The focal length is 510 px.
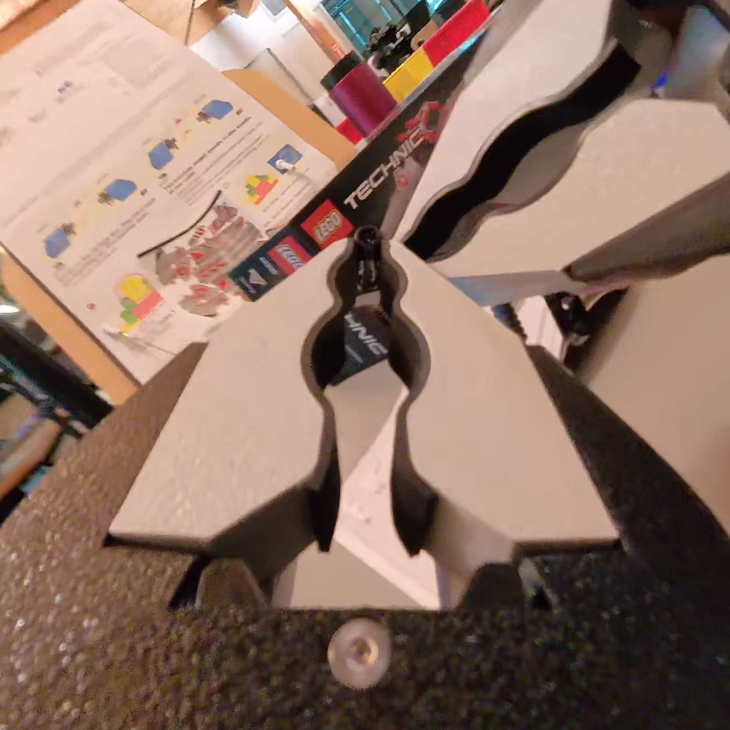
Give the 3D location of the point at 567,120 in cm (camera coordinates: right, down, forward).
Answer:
(5.2, -6.3, 12.4)

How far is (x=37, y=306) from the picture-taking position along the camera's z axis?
0.478m

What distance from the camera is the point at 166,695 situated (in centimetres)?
5.1

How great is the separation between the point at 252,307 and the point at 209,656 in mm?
67

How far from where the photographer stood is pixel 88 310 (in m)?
0.475

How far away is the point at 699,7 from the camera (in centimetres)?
10.8

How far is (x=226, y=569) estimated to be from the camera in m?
0.064

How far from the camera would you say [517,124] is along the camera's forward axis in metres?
0.125

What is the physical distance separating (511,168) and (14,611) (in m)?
0.140

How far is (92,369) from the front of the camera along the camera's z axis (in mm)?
468

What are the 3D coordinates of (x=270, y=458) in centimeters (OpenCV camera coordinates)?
(-1.4, 1.3, 7.7)

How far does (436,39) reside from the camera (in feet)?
6.388

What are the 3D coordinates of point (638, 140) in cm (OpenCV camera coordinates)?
(5.8, -4.8, 10.4)

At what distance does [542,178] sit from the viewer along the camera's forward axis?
0.503 feet
